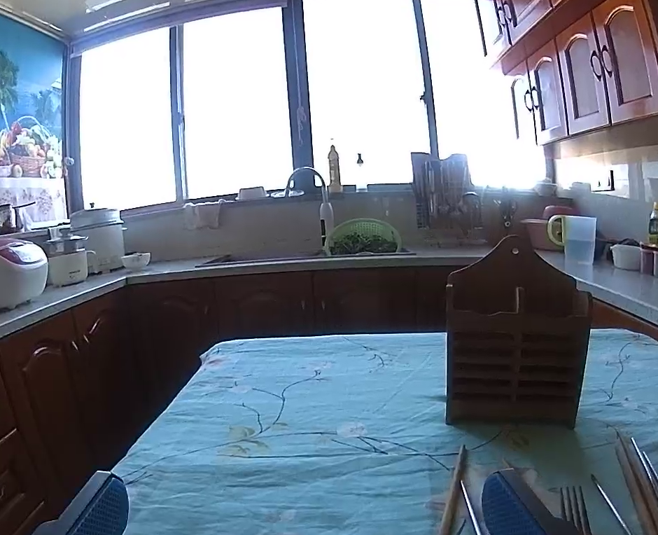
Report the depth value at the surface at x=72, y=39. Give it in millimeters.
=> About 2063 millimeters.
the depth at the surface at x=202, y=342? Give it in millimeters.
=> I'd estimate 1541 millimeters.
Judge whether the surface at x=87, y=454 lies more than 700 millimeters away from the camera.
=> yes
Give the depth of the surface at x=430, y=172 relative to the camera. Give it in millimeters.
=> Looks like 1842 millimeters.
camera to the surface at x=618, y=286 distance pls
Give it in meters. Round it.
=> Depth: 0.89 meters.
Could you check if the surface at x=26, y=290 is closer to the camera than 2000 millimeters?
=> yes
